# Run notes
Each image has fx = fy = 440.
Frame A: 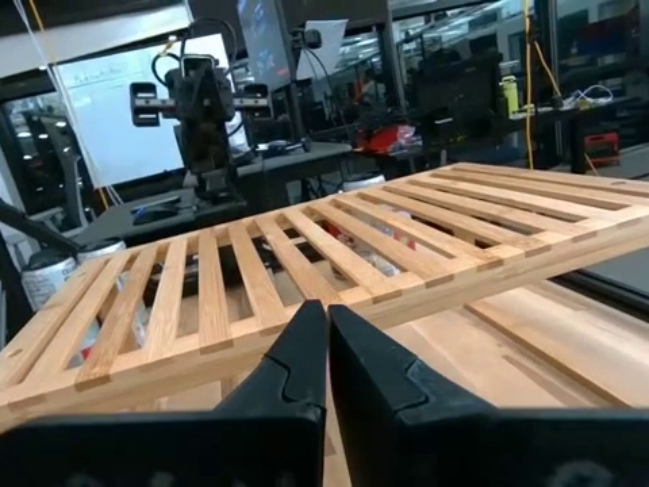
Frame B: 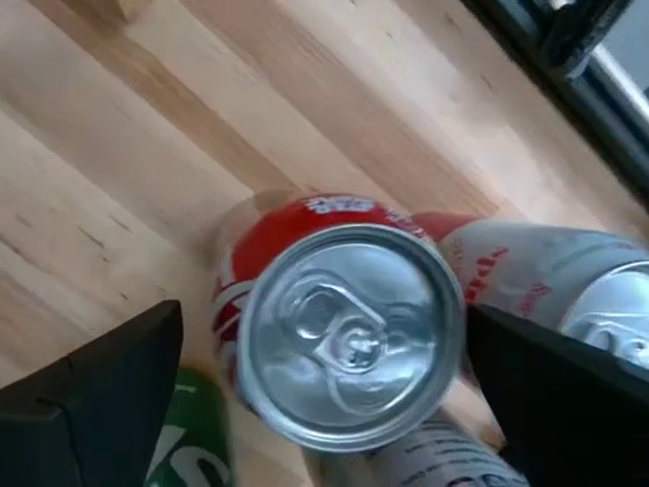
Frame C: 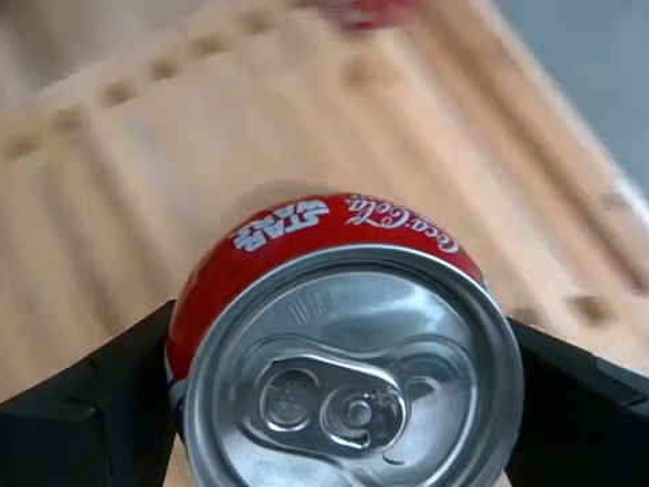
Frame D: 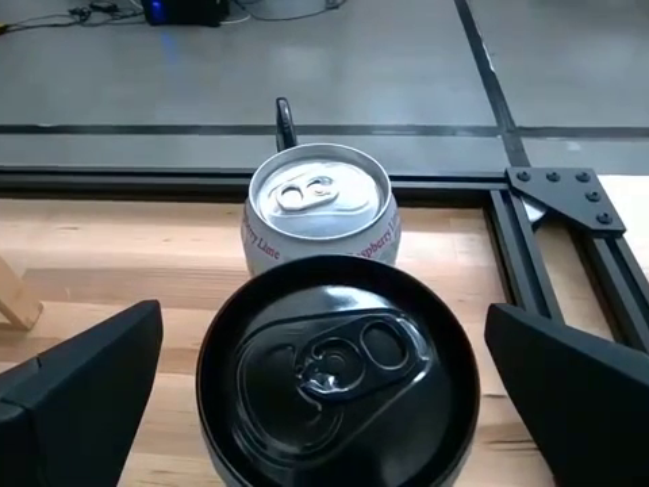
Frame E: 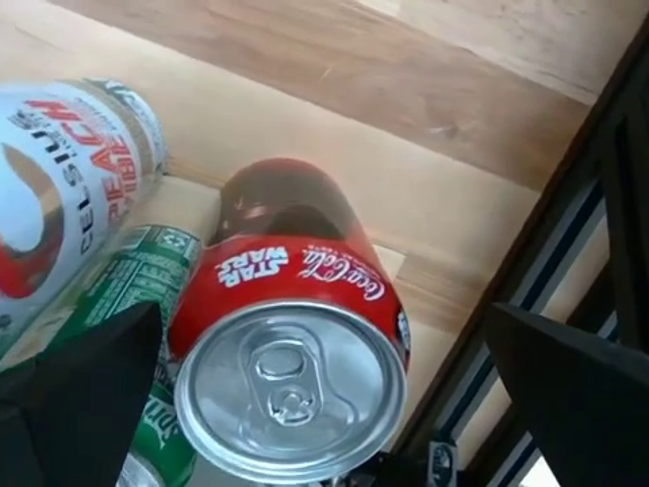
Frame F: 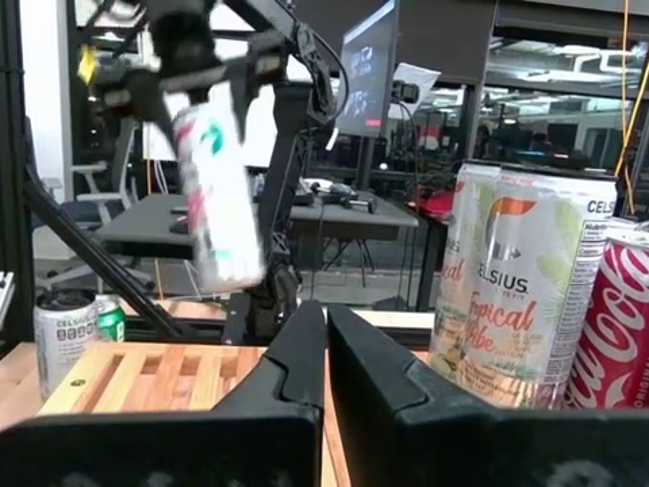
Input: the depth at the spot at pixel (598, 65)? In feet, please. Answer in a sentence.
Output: I'd say 12.5 feet.
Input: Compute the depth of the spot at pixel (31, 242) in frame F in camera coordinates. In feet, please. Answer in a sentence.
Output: It's 2.0 feet away.
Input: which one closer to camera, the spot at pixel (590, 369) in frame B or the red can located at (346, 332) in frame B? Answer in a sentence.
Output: The spot at pixel (590, 369) in frame B is the nearer one.
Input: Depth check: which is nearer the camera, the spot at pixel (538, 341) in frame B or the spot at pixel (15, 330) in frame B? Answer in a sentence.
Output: I'd say the spot at pixel (538, 341) in frame B.
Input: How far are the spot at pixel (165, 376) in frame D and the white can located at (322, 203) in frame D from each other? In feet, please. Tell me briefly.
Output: Roughly 0.5 feet.
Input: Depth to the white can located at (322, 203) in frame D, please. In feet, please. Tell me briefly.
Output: Maybe 0.5 feet.
